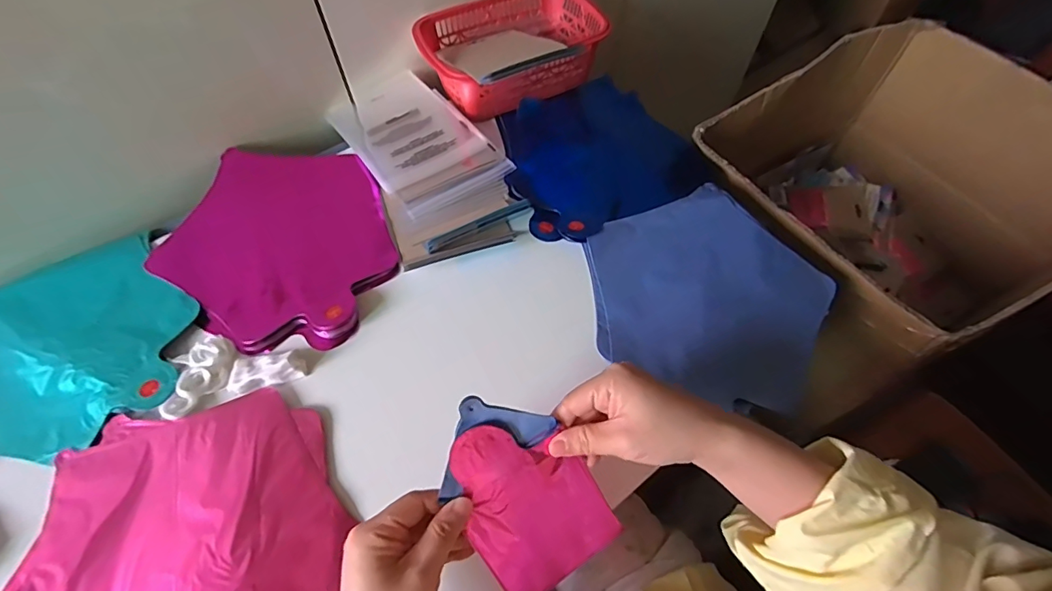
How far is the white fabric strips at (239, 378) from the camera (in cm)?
42.1
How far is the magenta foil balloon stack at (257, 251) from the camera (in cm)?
49.4
